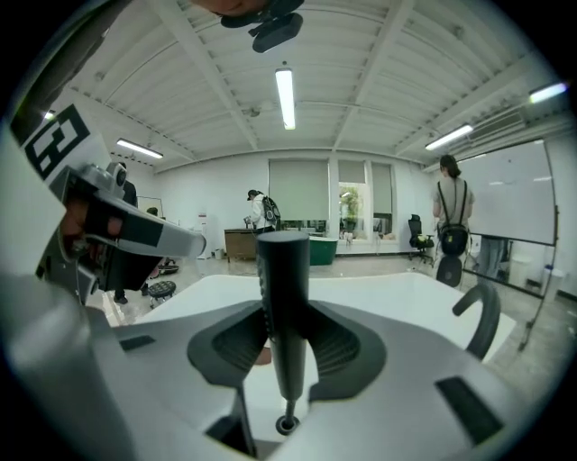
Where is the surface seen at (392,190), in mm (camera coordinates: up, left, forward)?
(1167, -2882, 3178)

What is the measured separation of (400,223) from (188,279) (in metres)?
5.023

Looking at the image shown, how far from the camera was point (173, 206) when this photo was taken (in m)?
3.384

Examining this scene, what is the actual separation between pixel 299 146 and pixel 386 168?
2497mm

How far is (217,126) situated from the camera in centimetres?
215.5

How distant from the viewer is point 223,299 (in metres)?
0.755

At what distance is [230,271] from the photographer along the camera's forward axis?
244.8cm

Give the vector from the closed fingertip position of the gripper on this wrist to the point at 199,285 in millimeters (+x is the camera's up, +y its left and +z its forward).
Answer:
(-261, 515, 574)

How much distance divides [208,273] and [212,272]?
7.0 centimetres

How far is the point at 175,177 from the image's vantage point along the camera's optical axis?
129.78 inches

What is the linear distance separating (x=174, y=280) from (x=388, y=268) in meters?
3.956

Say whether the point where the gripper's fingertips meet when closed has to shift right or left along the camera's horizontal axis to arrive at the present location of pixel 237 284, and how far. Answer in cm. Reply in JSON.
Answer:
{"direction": "left", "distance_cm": 30.2}

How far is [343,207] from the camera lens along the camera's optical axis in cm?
338.7

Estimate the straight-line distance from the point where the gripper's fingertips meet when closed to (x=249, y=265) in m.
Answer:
2.871

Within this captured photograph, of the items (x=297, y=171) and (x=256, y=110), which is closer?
(x=256, y=110)

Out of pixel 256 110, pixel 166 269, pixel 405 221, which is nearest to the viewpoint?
pixel 256 110

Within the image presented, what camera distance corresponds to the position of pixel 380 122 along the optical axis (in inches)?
76.59

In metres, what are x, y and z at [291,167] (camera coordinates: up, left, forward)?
(1.690, -0.063, 3.324)

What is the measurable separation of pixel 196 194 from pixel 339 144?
397.0 cm

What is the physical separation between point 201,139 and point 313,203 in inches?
124.40

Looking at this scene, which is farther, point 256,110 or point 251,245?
point 251,245

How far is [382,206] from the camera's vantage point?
10.750 ft

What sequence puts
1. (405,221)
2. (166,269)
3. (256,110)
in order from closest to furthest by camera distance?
(256,110)
(166,269)
(405,221)

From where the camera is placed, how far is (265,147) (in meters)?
2.962

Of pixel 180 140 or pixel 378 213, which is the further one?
pixel 378 213

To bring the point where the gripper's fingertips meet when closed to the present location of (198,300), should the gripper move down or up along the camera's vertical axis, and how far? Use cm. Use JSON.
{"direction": "down", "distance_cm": 32.8}

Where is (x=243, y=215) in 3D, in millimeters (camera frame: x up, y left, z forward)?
(419, 1149, 3339)
